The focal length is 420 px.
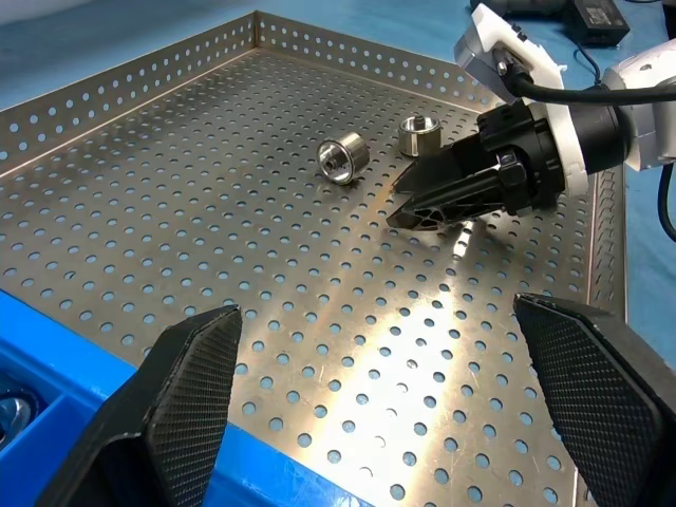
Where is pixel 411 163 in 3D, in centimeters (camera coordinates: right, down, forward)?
(6.1, -7.8, 34.8)

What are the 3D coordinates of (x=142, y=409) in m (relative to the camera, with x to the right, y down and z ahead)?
(-0.029, 0.023, 0.062)

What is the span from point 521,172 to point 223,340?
0.206m

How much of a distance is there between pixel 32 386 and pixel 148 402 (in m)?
0.132

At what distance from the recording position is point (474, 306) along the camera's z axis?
0.248 metres

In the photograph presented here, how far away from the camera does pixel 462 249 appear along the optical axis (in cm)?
28.0

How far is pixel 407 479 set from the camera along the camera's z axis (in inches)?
7.13

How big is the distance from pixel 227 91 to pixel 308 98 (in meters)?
0.080

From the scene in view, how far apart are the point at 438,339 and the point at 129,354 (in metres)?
0.162

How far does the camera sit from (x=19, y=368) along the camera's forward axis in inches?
5.97

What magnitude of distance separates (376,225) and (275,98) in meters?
0.200

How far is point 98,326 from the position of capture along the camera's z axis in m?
0.215

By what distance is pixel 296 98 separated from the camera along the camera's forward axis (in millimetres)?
415

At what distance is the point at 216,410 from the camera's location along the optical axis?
0.084 m

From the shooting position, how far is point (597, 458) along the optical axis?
0.074 meters

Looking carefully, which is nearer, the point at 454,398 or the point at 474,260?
the point at 454,398

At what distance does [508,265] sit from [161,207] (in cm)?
23.6

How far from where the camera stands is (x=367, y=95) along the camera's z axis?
1.417ft

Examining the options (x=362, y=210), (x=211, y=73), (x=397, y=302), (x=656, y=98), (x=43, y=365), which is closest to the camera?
(x=43, y=365)

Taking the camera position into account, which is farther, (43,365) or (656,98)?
(656,98)

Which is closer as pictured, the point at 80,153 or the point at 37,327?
the point at 37,327

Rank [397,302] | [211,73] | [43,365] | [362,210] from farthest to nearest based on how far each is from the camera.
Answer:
[211,73] → [362,210] → [397,302] → [43,365]

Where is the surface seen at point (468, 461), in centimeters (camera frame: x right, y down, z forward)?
(5.9, 9.3, 18.8)
